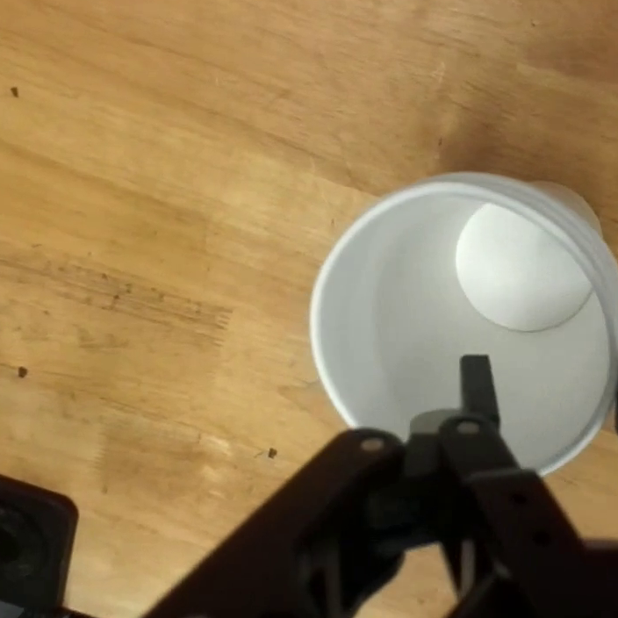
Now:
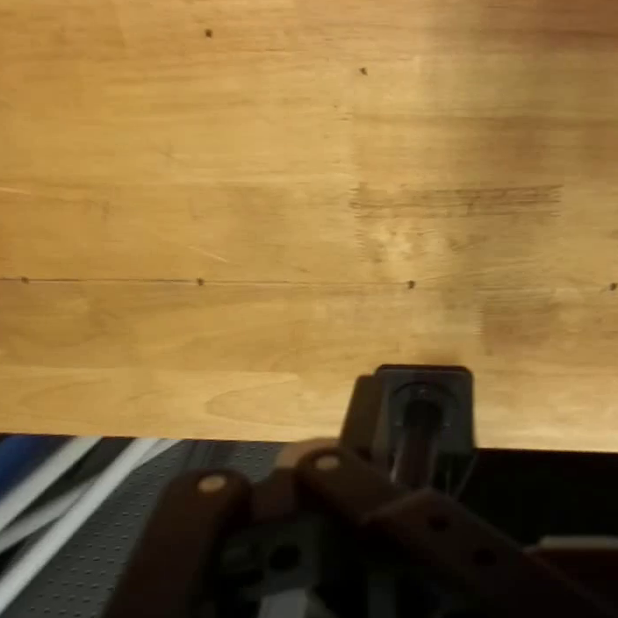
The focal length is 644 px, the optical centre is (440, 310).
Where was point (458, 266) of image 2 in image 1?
[87, 368]
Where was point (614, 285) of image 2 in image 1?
[273, 451]
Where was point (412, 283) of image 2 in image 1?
[23, 371]
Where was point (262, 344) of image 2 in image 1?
out of view
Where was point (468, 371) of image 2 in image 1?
[72, 505]
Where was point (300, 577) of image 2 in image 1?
on the gripper
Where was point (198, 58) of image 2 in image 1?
out of view
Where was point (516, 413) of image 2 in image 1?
[123, 578]
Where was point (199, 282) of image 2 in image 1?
out of view
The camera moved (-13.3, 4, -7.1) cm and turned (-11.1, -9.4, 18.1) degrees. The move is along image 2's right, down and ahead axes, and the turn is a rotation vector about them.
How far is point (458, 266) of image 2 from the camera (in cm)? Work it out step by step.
Same point in image 1: (87, 368)
Lens distortion: small
Without the rotation = (87, 368) rotated by (11.1, 9.4, -18.1) degrees = (229, 328)
Parallax in x = 229 - 458 = -229 px
Pixels from centre = 229 - 440 = -211 px
Depth = (focal length * move right - pixels from centre * move ahead) / parallax = (644 * (-13.3) - (-211) * (-7.1)) / (-229) = (-8565.2 - 1498.1) / (-229) = -10063.3 / (-229) = 43.9 cm
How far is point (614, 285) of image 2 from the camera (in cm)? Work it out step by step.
Same point in image 1: (273, 451)
Lens distortion: small
Without the rotation = (273, 451) rotated by (11.1, 9.4, -18.1) degrees = (414, 350)
Parallax in x = 414 - 614 = -200 px
Pixels from centre = 414 - 440 = -26 px
Depth = (focal length * move right - pixels from centre * move ahead) / parallax = (644 * (-13.3) - (-26) * (-7.1)) / (-200) = (-8565.2 - 184.6) / (-200) = -8749.8 / (-200) = 43.7 cm
